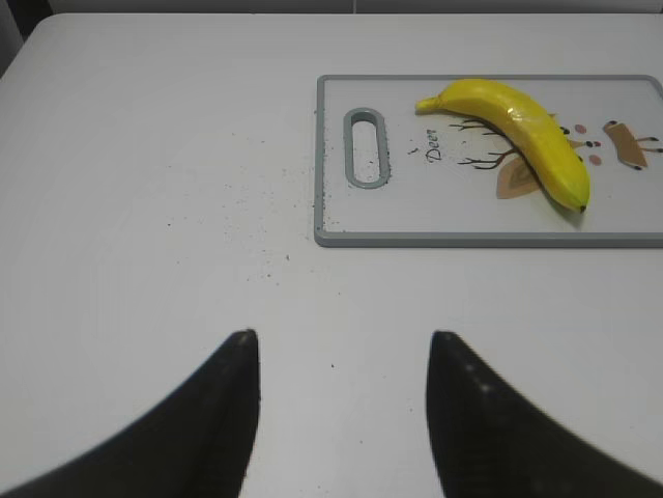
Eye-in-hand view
<question>Compare the depth of the spot at (50, 420) and the spot at (81, 71). Which is farther?</question>
<answer>spot at (81, 71)</answer>
<question>Between the spot at (384, 222) and the spot at (50, 420), what's the distance, in cm? No need to be exact. Leave out the unit.</question>
<answer>28</answer>
<question>Please report the distance between the lens and the spot at (595, 365). Give it in cm. No need to be exact. Leave out the unit.</question>
<answer>35</answer>
<question>Guess how far the spot at (81, 444) is from the lens. Give it in cm. No need to be exact. Leave out the unit.</question>
<answer>32</answer>
<question>Distance of the spot at (384, 222) from the lens, in cm? No need to be exact. Leave out the unit.</question>
<answer>42</answer>
<question>I'd like the distance from the camera to the spot at (21, 76). Give it in cm. No need to be exact. Leave out the unit.</question>
<answer>57</answer>
<question>Guess how far the spot at (183, 220) is from the lens. Give it in cm. No need to be exact. Leave out the unit.</question>
<answer>43</answer>
